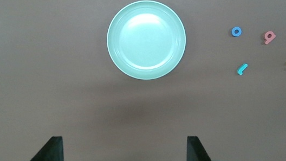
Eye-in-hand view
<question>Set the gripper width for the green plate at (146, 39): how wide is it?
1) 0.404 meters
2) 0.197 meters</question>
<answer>2) 0.197 meters</answer>
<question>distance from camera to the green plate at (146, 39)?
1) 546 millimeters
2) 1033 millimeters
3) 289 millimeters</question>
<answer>1) 546 millimeters</answer>
